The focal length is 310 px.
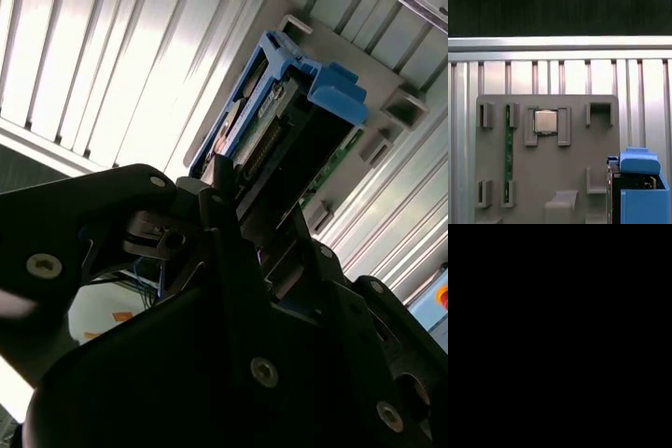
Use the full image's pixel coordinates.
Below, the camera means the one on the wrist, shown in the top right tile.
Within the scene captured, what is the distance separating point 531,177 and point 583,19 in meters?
1.014

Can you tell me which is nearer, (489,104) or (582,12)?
(489,104)

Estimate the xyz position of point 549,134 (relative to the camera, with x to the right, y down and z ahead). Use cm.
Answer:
(-1.5, 3.2, 45.4)

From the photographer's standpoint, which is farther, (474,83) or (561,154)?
(474,83)

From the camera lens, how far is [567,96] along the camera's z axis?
1.513 feet

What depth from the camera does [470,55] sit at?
48.9 cm

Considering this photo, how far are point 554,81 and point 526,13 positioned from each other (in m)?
0.968

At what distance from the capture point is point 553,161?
451mm

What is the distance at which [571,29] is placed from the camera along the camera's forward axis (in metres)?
1.331

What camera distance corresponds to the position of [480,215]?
0.452m

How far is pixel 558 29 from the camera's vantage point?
4.385 feet

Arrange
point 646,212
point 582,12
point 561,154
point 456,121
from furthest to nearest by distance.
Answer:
point 582,12 → point 456,121 → point 561,154 → point 646,212

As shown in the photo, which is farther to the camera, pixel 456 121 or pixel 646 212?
pixel 456 121

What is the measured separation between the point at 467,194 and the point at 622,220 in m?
0.395

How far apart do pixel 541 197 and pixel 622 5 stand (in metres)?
1.093

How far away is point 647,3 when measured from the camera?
131.5 cm

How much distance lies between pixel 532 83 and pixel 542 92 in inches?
0.80

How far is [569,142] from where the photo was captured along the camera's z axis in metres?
0.444

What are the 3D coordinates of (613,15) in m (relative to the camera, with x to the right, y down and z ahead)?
(0.231, -0.413, 1.322)

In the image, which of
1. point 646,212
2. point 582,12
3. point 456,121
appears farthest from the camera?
point 582,12

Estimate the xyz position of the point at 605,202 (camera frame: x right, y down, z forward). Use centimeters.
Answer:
(6.5, 13.1, 43.7)

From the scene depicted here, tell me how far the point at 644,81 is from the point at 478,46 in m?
0.252

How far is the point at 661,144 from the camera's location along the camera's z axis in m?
0.446
